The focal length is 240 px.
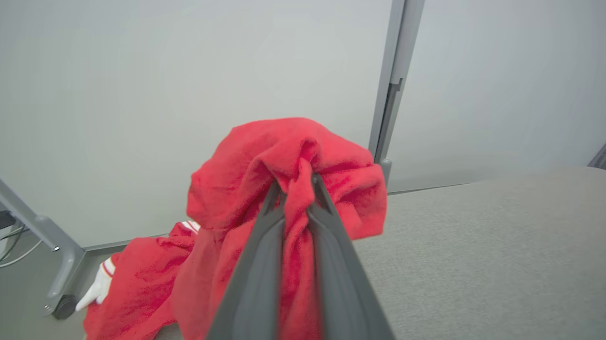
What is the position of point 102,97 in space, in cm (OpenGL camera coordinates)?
(-39.0, 14.2, -44.4)

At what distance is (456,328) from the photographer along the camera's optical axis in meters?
0.275

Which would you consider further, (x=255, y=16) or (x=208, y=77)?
(x=208, y=77)

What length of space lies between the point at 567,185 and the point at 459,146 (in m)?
0.296

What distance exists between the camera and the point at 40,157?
1.476 ft

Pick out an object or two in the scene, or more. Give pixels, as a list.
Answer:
- bunched garment [284, 141]

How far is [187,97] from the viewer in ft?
1.597

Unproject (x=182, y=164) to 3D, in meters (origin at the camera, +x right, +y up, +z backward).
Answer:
(-0.300, 0.015, -0.589)

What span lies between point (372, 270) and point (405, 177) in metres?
0.530

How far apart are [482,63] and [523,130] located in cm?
31.6

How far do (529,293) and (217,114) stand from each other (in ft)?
2.011

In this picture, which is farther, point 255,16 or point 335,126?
point 335,126

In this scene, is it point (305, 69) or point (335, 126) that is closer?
point (305, 69)

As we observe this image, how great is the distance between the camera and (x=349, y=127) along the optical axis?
61.2cm

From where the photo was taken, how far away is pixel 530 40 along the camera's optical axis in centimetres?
52.7

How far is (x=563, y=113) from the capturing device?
2.223 ft

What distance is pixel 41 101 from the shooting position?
1.313 feet

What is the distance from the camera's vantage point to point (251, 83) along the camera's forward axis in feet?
1.623
